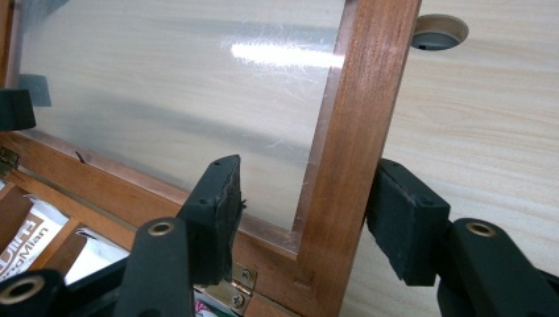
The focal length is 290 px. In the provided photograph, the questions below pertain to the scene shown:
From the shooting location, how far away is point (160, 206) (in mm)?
118

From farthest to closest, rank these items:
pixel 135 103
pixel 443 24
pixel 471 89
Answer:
pixel 135 103 > pixel 443 24 > pixel 471 89

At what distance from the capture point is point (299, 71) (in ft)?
0.80

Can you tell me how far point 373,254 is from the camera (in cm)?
15.1

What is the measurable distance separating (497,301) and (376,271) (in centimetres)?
10.7

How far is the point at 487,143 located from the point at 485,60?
0.249ft

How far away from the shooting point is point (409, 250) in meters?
0.07

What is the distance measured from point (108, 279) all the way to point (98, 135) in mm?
235

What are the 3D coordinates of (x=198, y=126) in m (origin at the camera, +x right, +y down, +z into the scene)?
(-0.065, -0.026, 0.233)

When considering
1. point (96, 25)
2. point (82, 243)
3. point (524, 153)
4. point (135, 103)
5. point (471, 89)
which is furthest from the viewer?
point (96, 25)

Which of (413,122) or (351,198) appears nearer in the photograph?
(351,198)

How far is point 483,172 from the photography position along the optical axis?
0.16 metres

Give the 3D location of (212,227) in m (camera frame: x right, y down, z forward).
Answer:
(-0.016, 0.017, 0.070)

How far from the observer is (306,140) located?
20.2 cm

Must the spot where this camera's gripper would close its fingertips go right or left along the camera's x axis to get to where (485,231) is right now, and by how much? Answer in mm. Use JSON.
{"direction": "right", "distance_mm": 38}

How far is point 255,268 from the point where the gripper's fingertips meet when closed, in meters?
0.04

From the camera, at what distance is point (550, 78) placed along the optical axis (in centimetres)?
18.6

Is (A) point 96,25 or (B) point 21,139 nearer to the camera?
(B) point 21,139

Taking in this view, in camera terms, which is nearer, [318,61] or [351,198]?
[351,198]

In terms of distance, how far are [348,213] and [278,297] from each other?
0.105 ft

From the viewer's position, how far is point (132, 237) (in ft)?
0.37

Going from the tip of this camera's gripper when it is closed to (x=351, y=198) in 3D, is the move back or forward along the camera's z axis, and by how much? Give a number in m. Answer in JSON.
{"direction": "back", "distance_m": 0.032}

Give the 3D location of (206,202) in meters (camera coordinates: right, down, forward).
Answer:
(-0.018, 0.011, 0.071)

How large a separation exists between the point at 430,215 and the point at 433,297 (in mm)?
93

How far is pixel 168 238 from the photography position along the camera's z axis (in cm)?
6.1

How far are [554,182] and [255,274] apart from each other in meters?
0.17

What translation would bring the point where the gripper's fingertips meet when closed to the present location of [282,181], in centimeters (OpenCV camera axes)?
(-0.6, 0.9, 7.4)
